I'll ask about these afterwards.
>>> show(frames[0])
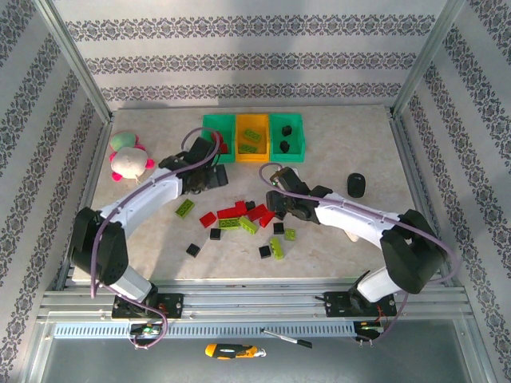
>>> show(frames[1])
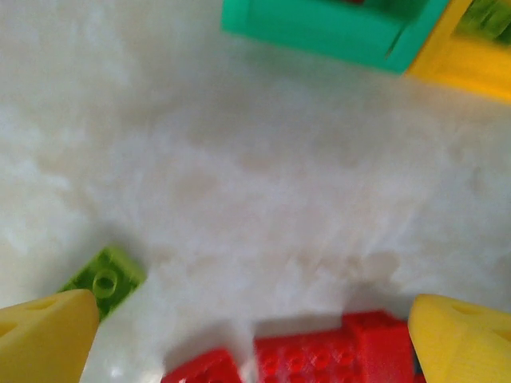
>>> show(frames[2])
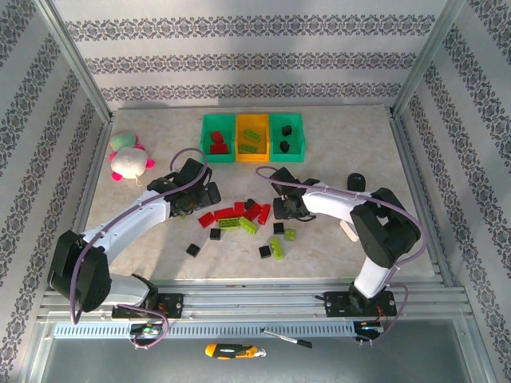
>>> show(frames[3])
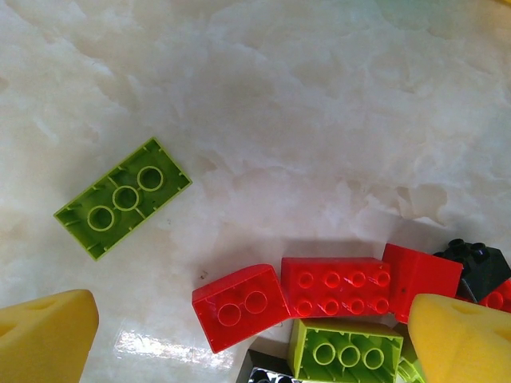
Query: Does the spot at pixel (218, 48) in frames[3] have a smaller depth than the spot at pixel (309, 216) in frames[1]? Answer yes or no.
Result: yes
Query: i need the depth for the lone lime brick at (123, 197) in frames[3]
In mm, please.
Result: 164
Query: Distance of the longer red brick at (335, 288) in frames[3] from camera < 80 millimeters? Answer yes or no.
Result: no
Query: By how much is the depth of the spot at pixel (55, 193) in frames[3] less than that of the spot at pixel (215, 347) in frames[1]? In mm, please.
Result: 34
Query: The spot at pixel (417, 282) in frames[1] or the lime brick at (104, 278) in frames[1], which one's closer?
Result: lime brick at (104, 278) in frames[1]
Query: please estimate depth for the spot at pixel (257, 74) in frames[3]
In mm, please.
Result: 194
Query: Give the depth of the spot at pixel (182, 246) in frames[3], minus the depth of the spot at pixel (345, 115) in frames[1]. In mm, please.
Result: -39
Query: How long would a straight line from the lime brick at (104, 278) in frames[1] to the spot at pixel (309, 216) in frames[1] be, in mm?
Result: 137
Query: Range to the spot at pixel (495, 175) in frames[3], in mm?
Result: 225
